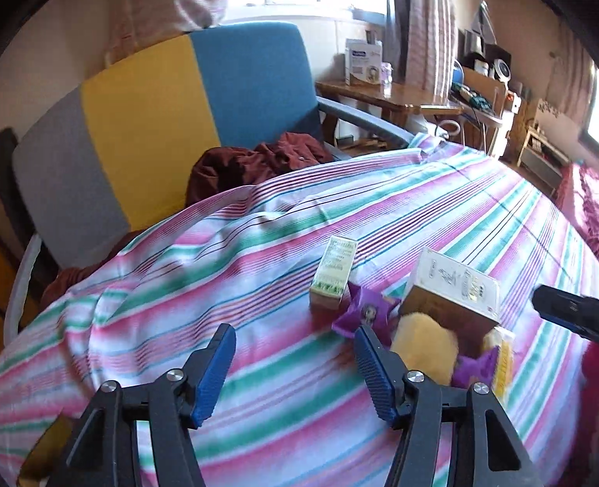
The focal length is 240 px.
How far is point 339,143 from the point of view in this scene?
4.322 feet

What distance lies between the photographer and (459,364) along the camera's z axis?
0.145 m

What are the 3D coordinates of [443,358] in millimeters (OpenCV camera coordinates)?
(113, 86, 145)

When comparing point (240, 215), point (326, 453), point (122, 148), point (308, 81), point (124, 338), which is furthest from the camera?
point (308, 81)

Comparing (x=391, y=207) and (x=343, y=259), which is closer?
(x=343, y=259)

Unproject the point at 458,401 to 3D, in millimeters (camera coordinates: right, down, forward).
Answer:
(58, 55, 57)

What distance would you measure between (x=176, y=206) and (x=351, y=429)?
0.769m

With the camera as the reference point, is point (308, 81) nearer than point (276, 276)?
No

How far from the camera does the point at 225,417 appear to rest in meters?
0.153

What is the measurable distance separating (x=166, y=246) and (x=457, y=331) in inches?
15.29

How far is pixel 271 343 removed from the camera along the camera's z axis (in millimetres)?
202

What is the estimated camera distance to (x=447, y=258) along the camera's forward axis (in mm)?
199

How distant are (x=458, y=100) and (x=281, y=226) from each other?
167.1 cm

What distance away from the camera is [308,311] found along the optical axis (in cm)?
22.5

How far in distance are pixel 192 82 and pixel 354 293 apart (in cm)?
72.4

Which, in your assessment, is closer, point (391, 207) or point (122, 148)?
point (391, 207)

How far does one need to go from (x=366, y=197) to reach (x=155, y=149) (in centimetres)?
62.3

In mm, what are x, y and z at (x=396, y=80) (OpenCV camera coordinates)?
(573, -979, 1088)

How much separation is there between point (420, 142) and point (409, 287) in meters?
0.473

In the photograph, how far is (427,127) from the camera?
80.1 cm

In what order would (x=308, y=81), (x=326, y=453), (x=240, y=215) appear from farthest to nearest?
(x=308, y=81)
(x=240, y=215)
(x=326, y=453)

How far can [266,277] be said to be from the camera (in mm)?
251

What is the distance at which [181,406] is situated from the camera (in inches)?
2.23
